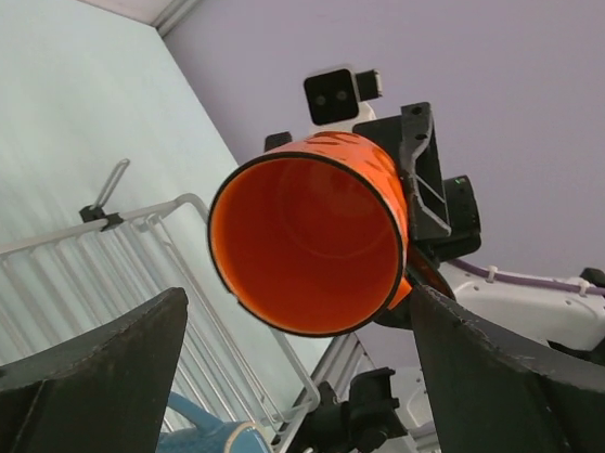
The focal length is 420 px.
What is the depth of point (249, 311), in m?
0.208
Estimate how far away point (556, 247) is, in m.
0.747
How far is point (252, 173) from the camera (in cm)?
20.1
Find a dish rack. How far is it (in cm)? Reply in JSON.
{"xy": [27, 295], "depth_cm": 37.0}
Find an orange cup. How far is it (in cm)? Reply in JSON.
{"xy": [309, 236], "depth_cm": 26.0}
